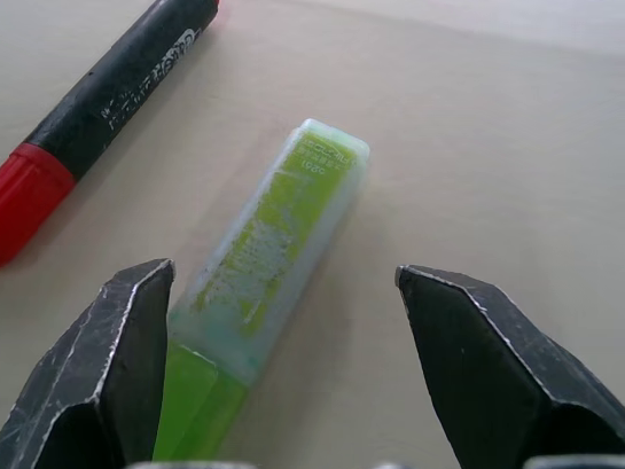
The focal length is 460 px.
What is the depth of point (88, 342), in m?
0.065
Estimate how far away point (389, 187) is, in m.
0.136
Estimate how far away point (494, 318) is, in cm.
7.0
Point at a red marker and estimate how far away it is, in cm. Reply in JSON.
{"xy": [53, 158], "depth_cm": 12.7}
